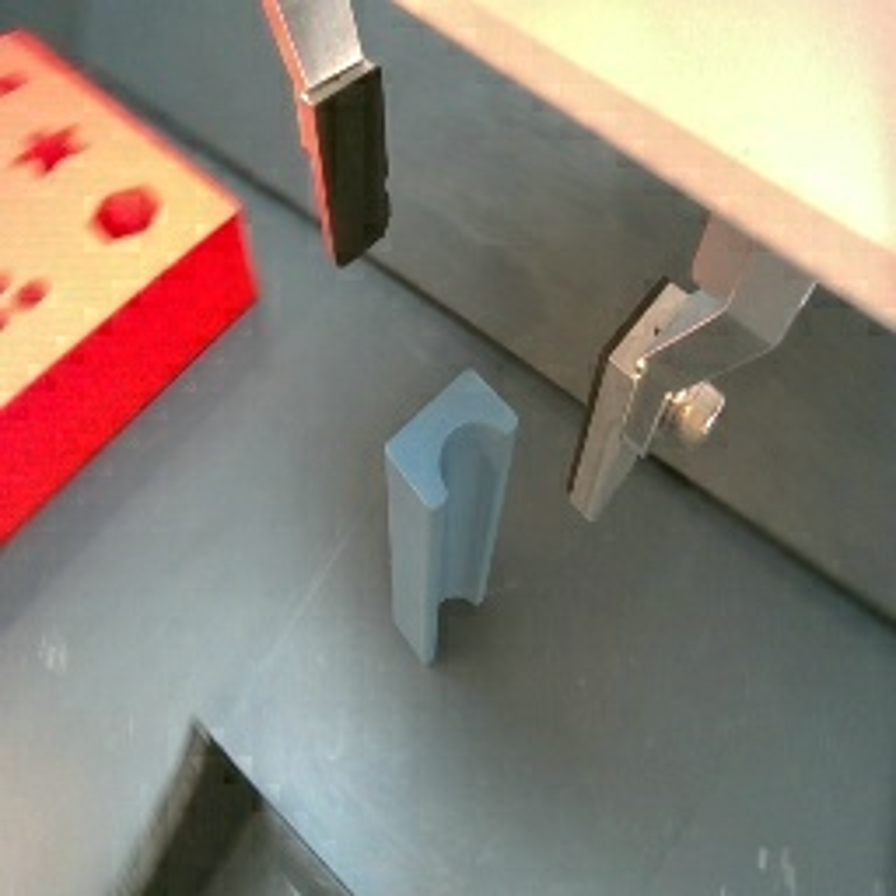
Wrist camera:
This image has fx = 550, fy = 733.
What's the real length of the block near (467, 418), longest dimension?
103 millimetres.
